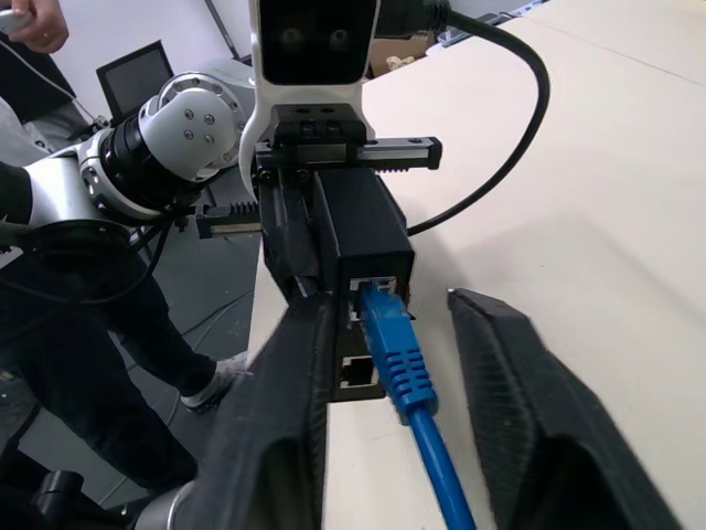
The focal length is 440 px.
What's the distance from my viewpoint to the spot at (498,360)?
The depth is 2.8 in.
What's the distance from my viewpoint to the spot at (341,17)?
The depth is 5.7 in.
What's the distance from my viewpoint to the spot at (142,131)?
The depth is 10.0 in.
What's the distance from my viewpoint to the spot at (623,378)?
The depth is 8.6 in.
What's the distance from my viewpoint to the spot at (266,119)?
The depth is 6.8 in.
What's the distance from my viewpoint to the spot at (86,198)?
The depth is 11.0 in.
